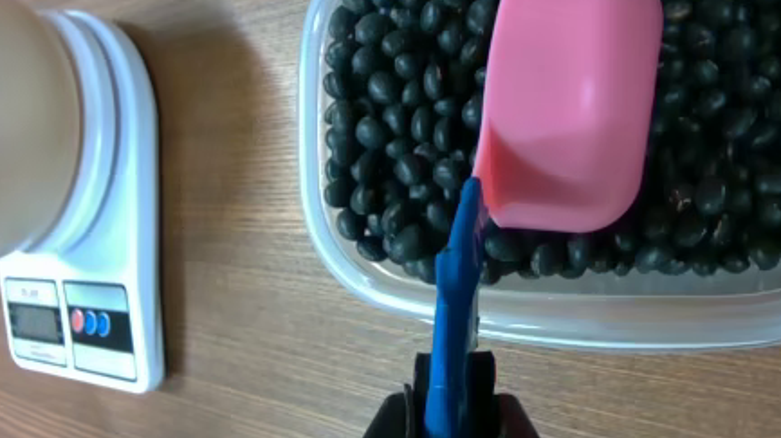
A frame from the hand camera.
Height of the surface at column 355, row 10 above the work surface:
7 centimeters.
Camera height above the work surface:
21 centimeters.
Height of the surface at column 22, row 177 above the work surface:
7 centimeters.
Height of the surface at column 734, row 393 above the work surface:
0 centimeters.
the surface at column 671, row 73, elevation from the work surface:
3 centimeters.
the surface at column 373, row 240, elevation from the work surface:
7 centimeters.
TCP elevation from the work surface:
12 centimeters.
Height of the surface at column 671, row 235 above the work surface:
4 centimeters.
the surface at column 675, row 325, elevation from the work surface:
7 centimeters.
